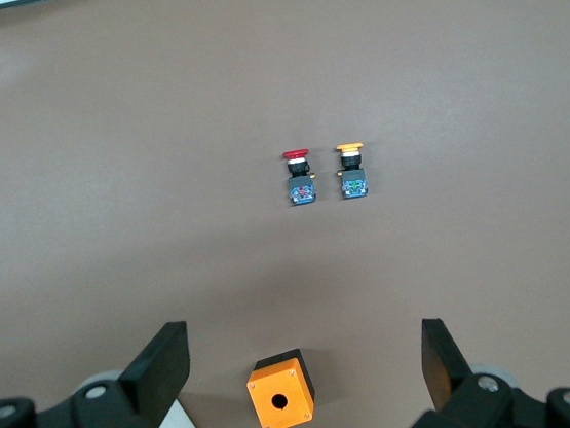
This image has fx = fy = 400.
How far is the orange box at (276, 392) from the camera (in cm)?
54.4
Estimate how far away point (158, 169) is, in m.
0.603
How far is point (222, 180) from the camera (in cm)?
60.1
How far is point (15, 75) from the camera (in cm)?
60.5
